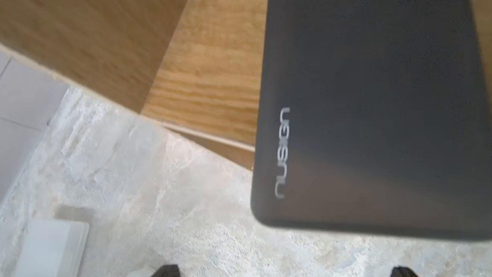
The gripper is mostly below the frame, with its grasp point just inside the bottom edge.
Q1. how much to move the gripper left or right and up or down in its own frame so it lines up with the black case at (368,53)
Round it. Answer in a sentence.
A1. It's 3 centimeters right and 6 centimeters up.

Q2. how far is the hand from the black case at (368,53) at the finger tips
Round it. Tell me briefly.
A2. approx 8 centimeters

